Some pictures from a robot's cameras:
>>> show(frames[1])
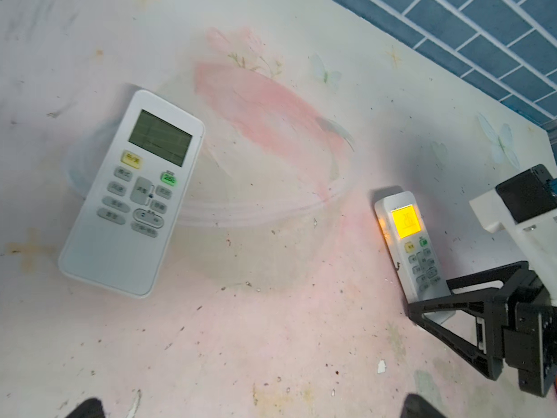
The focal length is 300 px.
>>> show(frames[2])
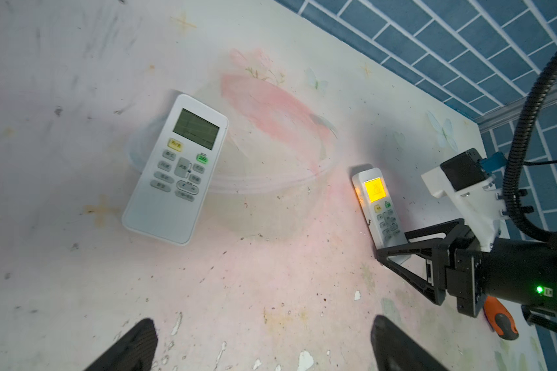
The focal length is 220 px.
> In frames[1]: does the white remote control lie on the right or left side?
left
